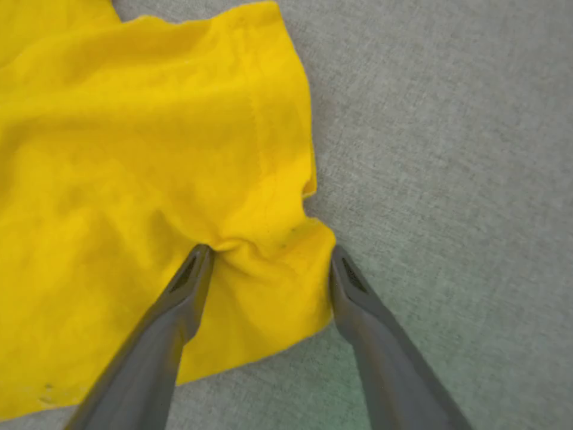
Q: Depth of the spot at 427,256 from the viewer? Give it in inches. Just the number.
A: 4.0
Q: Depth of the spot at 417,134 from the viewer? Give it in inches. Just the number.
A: 4.2
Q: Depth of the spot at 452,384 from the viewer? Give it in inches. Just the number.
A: 3.9
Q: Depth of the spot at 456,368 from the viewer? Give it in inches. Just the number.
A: 3.9
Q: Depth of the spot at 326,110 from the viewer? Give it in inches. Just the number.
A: 4.2
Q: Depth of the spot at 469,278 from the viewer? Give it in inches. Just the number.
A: 4.1
